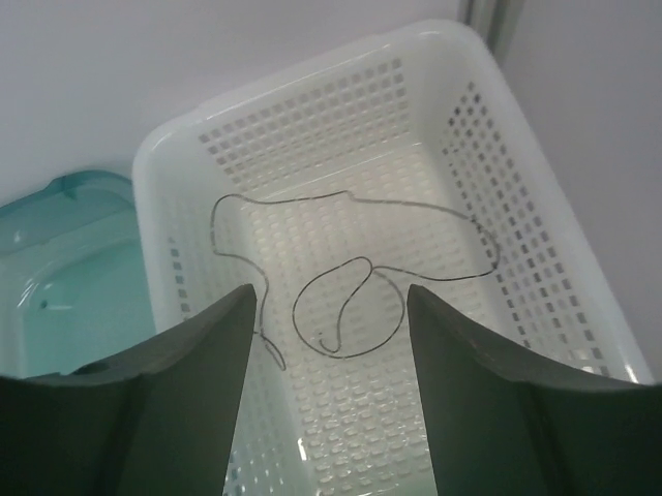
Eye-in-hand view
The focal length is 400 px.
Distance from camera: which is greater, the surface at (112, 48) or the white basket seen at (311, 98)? the white basket seen at (311, 98)
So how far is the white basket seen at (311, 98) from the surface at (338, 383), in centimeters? 22.7 centimeters
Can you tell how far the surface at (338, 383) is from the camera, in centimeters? 33.0 centimeters
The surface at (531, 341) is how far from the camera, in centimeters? 29.6 centimeters
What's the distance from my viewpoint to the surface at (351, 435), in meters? 0.319 meters
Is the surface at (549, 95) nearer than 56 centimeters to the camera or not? yep
